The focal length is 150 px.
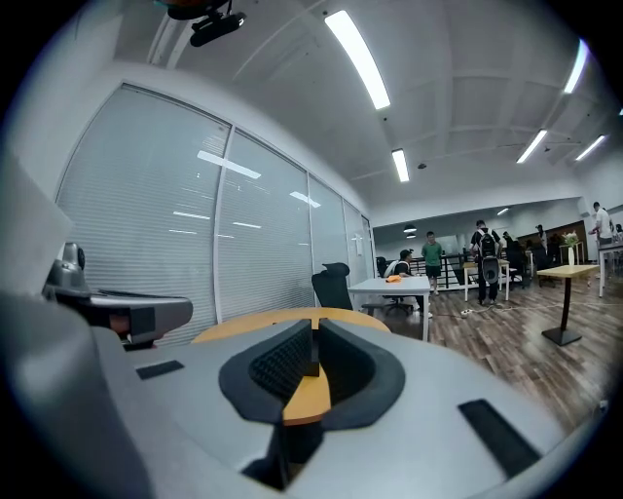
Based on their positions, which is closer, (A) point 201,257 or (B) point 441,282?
(A) point 201,257

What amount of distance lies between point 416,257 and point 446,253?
950 millimetres

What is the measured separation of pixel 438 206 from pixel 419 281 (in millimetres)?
2958

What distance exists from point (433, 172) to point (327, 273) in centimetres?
434.2

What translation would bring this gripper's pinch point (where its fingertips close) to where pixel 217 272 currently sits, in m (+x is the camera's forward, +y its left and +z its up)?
(0.737, 0.615, -0.093)

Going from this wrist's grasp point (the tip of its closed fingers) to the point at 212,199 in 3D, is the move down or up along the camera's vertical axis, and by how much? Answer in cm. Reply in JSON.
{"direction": "up", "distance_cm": 39.3}

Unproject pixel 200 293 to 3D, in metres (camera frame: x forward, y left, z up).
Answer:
(0.738, 0.687, -0.265)

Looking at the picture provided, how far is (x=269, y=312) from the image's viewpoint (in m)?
1.026

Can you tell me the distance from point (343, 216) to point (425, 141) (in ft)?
8.995

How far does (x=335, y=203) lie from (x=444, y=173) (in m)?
3.469

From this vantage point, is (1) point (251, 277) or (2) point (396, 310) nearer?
(1) point (251, 277)

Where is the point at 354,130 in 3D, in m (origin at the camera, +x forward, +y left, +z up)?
(2.302, -0.758, 2.261)

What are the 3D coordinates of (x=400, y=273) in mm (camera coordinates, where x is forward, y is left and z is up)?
(2310, -1468, -407)

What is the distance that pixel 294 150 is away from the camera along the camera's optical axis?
167.9cm

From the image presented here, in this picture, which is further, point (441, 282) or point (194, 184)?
point (441, 282)

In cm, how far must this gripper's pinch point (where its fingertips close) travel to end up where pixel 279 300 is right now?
123.5

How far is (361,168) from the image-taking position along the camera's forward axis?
340.3 centimetres

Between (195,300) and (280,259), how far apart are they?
0.753 metres

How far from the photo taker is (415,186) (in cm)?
349.7

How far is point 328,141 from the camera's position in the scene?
255.7 cm

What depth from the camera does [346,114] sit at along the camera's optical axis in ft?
6.474

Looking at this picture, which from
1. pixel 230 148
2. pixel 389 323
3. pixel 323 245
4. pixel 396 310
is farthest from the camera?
pixel 396 310

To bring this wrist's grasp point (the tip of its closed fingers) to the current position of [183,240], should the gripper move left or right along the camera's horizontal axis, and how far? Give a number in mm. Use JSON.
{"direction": "left", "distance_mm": 758}

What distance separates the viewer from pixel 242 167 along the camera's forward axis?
3.479ft

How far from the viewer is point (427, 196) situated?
10.981 ft

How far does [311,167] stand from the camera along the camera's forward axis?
196.8cm

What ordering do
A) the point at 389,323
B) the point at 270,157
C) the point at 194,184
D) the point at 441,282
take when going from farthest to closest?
the point at 441,282 > the point at 389,323 > the point at 270,157 > the point at 194,184
